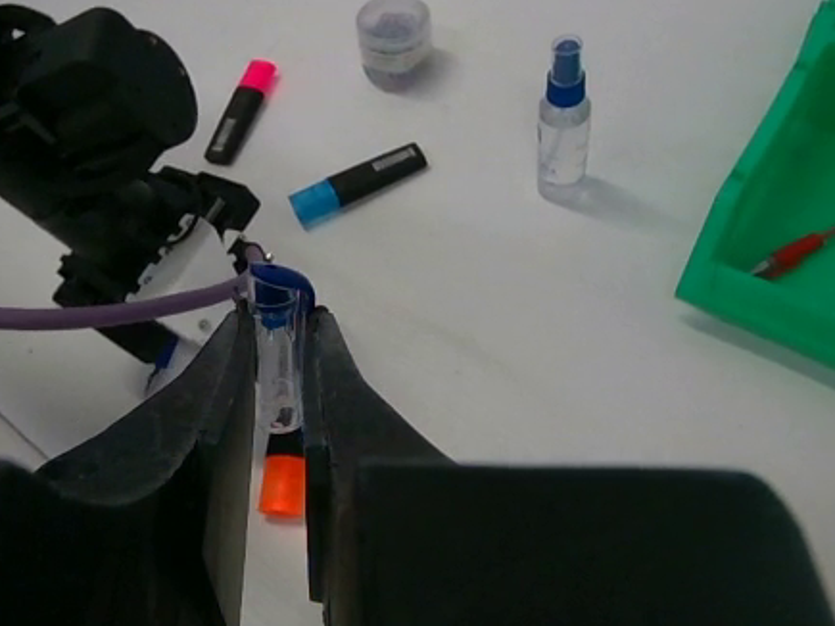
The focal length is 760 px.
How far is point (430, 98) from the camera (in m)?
0.60
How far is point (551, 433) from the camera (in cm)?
43.4
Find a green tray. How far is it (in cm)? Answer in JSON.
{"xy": [824, 156], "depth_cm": 48.4}
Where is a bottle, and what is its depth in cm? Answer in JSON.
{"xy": [565, 104], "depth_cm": 44.8}
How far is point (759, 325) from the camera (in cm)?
41.5
